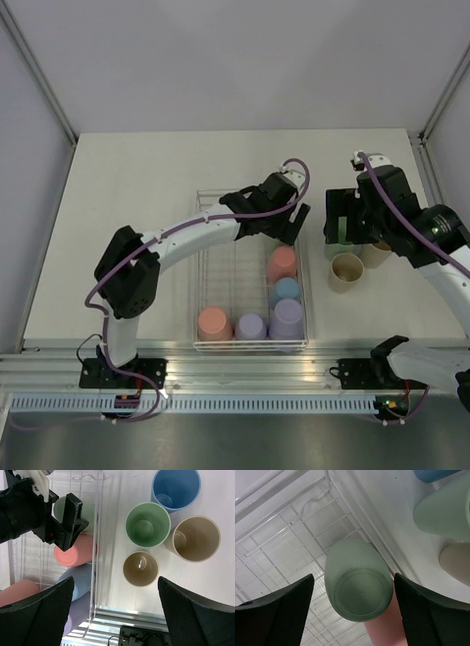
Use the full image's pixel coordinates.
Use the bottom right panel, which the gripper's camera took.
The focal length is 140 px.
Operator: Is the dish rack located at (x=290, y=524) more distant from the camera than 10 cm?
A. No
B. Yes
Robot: B
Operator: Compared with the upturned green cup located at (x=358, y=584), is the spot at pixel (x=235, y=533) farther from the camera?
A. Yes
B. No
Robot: A
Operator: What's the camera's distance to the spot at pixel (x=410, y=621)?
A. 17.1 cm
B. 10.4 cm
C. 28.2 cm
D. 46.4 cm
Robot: B
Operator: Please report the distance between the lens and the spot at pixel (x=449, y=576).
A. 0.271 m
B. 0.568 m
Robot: A
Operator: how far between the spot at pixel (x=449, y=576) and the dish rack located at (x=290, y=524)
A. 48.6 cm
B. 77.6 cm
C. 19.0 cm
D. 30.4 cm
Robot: D
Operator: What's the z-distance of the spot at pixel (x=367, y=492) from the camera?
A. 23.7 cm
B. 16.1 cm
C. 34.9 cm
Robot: A
